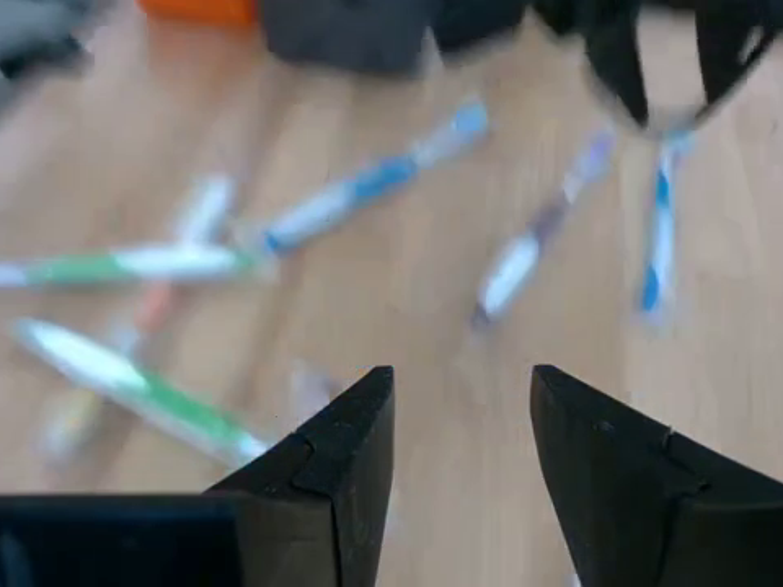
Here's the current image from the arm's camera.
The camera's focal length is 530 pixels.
Sideways move to line up with the blue-bristled toothbrush located at x=656, y=294, please. In cm, please. Answer: Best guess: 13.1 centimetres to the right.
What's the approach-axis offset to the blue-bristled toothbrush located at x=656, y=294 from the fingertips (cm)? Answer: Looks like 19.1 centimetres.
